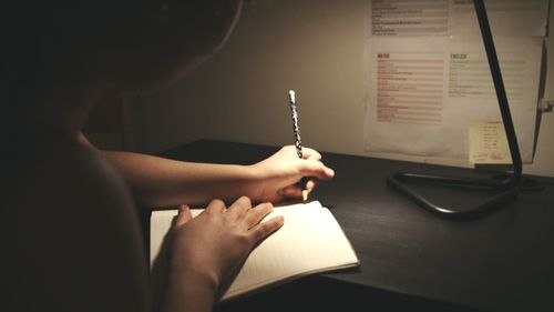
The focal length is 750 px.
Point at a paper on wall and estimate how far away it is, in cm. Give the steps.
Position in the image: (445, 92)
Edges: (368, 101), (539, 81)
Size in the image = sqrt((539 - 368)^2 + (101 - 81)^2) = 172 px
True size: about 28.5 cm
Depth = focal length * true size / size in the image = 750 * 28.5 / 172 = 124.3 cm
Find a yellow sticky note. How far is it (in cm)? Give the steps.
Position in the image: (489, 142)
Edges: (476, 121), (500, 162)
Size in the image = sqrt((500 - 476)^2 + (162 - 121)^2) = 48 px
True size: about 7.7 cm
Depth = focal length * true size / size in the image = 750 * 7.7 / 48 = 120.3 cm
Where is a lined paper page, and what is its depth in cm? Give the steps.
Position in the image: (281, 248)
Edges: (151, 248), (350, 245)
Size in the image = sqrt((350 - 151)^2 + (248 - 245)^2) = 199 px
True size: about 24.3 cm
Depth = focal length * true size / size in the image = 750 * 24.3 / 199 = 91.6 cm
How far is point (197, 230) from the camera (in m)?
0.903
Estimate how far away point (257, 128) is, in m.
1.434
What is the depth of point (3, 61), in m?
0.633
